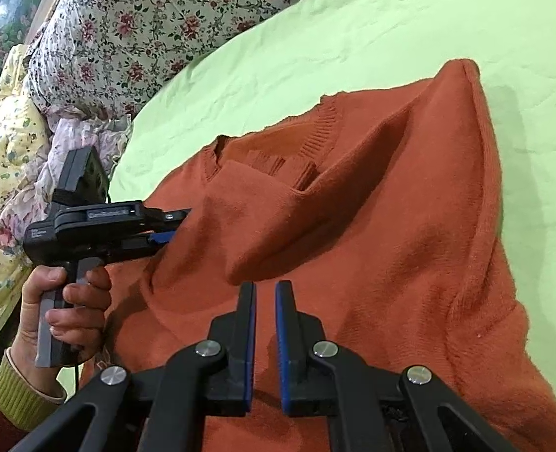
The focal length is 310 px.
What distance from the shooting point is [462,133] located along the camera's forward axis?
0.136 meters

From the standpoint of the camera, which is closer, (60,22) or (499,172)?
(499,172)

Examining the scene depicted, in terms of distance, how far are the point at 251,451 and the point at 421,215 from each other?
0.530 feet

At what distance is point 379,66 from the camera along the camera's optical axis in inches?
9.69

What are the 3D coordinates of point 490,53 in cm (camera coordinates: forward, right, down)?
(16.0, 16.0, -12.4)

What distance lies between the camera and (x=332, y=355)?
78 millimetres

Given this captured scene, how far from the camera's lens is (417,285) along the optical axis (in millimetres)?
130

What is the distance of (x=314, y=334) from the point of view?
0.091 metres

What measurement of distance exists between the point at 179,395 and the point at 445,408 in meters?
0.064

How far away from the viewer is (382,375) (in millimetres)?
72

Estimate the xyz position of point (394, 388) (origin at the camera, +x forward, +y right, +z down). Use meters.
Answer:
(0.068, 0.030, 0.042)

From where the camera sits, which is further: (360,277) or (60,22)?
(60,22)

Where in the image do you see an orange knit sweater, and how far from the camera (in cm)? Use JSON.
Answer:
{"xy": [390, 231], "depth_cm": 15.2}

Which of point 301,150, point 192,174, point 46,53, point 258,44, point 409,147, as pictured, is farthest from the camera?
point 46,53

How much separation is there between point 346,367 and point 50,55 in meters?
0.776

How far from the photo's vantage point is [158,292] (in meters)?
0.226

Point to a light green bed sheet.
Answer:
[515, 33]

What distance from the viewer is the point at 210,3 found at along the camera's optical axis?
0.381m

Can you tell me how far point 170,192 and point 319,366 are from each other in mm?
294
